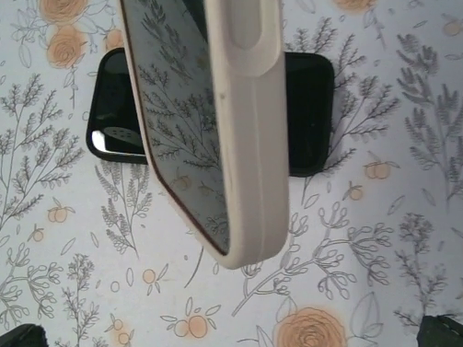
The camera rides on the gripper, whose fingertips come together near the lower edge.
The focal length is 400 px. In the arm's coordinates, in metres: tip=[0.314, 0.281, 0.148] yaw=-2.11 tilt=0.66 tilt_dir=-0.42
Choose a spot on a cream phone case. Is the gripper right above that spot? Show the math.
Cream phone case: pixel (241, 2)
Where the gripper would land: (262, 311)
Offset right in the picture ≈ 0.007 m, after correcting for the viewing angle (in raw pixels, the point is left of the landing spot)
Offset up in the picture ≈ 0.052 m
Picture right, in the arm's axes = (cos(yaw), sin(yaw)) = (cos(-2.11), sin(-2.11)) = (-0.513, -0.858)
Picture up, in the arm's axes = (-sin(yaw), cos(yaw)) = (0.858, -0.513)
Move = offset right * picture right + offset up * picture up = 0.007 * (-0.513, -0.858) + 0.052 * (0.858, -0.513) = (0.041, -0.033) m
Target = tip + move = (0.314, 0.281) + (0.041, -0.033) = (0.355, 0.248) m
Length of the move = sqrt(0.041^2 + (-0.033)^2) = 0.053 m
Lined up (within 0.02 m)? 0.053 >= 0.02, so no
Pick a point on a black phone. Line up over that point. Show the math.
Black phone: pixel (113, 140)
Where the gripper would land: (262, 311)
Offset right in the picture ≈ -0.090 m
Offset up in the picture ≈ 0.104 m
Picture right, in the arm's axes = (cos(yaw), sin(yaw)) = (cos(-2.11), sin(-2.11)) = (-0.513, -0.858)
Picture up, in the arm's axes = (-sin(yaw), cos(yaw)) = (0.858, -0.513)
Move = offset right * picture right + offset up * picture up = -0.090 * (-0.513, -0.858) + 0.104 * (0.858, -0.513) = (0.135, 0.024) m
Target = tip + move = (0.314, 0.281) + (0.135, 0.024) = (0.449, 0.305) m
Length of the move = sqrt(0.135^2 + 0.024^2) = 0.137 m
Lined up to begin with (within 0.02 m)? 0.137 >= 0.02, so no
